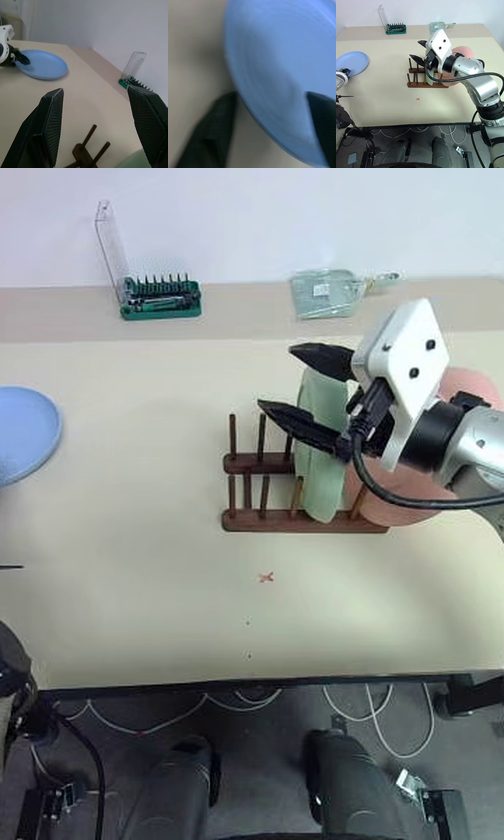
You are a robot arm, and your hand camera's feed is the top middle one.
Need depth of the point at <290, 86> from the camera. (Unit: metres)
Roughly 0.124 m from the viewpoint.

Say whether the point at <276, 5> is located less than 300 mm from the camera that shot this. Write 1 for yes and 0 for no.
1

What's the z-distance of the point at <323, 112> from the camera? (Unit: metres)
It's about 0.079 m away.

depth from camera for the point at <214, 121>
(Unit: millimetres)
Close to 68 mm.

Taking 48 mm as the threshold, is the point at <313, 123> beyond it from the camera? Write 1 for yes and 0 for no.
1

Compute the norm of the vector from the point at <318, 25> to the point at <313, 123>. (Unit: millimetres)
The distance is about 139 mm.

